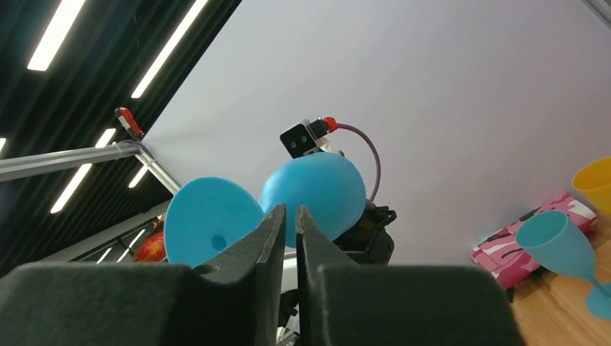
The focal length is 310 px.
Which one is more distant from the lens: the point at (571, 148) or the point at (132, 218)?
Answer:
point at (132, 218)
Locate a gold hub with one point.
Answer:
gold hub not visible
Can you tell how far the yellow cup is from the camera? Answer in meters.
Answer:
0.505
